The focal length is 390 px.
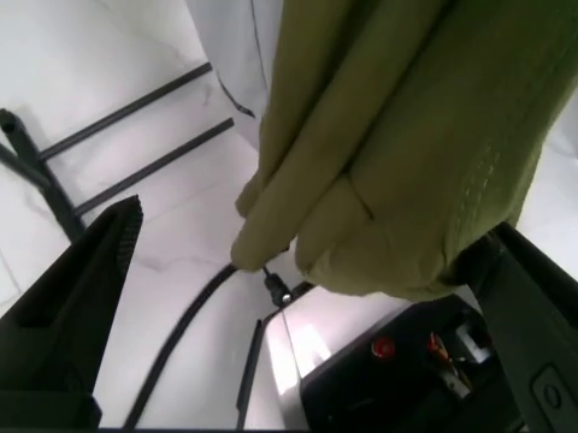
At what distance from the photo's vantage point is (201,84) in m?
0.875

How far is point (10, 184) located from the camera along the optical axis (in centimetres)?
74.7

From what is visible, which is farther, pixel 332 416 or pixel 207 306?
pixel 207 306

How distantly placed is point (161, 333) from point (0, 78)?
658mm

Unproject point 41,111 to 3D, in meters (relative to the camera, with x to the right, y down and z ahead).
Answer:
(-0.533, -0.228, 0.798)

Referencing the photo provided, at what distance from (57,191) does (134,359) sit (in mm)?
359

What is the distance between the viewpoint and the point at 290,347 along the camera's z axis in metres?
0.529

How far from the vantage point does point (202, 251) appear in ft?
2.577

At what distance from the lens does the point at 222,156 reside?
84.4 centimetres

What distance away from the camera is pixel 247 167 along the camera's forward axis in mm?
849

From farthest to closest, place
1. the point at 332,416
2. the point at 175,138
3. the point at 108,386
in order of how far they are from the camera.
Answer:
the point at 175,138 → the point at 108,386 → the point at 332,416

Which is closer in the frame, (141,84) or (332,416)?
(332,416)

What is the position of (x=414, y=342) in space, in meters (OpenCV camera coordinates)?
(0.176, 0.177, 0.563)

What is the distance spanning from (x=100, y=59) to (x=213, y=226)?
0.468 metres

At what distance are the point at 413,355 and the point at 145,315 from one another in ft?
1.591

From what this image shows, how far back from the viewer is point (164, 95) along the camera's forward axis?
0.853 m

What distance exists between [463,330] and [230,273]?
0.421 m

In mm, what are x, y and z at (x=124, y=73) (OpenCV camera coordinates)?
(-371, -323, 853)

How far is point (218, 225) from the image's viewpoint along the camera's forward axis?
80.5 centimetres

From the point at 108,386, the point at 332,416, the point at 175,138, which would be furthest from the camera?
the point at 175,138

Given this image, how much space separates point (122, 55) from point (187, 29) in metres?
0.166

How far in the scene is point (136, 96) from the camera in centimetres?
84.4

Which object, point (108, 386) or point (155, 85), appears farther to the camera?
point (155, 85)
